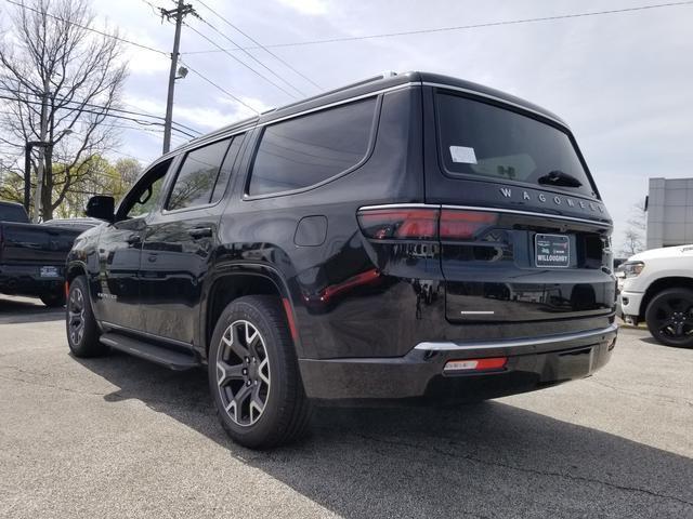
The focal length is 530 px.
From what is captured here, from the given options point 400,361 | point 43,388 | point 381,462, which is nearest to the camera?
point 400,361

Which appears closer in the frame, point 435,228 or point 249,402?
point 435,228

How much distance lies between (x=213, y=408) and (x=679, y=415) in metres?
3.21

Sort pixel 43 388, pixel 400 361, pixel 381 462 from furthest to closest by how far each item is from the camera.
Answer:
1. pixel 43 388
2. pixel 381 462
3. pixel 400 361

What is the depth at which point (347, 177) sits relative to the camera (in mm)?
2490

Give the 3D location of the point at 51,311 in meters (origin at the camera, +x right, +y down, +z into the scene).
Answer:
(-5.10, 0.91, 9.16)

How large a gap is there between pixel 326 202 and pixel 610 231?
170 centimetres

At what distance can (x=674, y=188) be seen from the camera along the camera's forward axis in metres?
32.8

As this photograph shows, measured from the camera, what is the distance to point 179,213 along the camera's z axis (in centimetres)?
369

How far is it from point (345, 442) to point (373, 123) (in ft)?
5.68

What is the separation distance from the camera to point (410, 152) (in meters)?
2.31

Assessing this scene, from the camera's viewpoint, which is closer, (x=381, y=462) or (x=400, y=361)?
(x=400, y=361)

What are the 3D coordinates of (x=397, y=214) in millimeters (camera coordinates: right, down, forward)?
(216, -189, 2227)

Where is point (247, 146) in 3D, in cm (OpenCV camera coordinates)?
(-62, -71, 331)

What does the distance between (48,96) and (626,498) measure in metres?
28.8

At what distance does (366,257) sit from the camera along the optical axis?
226cm

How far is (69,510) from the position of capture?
2.16m

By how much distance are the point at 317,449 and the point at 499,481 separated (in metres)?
0.94

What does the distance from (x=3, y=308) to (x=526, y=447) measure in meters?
9.67

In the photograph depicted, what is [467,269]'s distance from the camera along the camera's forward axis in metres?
2.24

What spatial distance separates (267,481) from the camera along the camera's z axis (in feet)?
8.06

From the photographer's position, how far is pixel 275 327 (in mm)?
2666
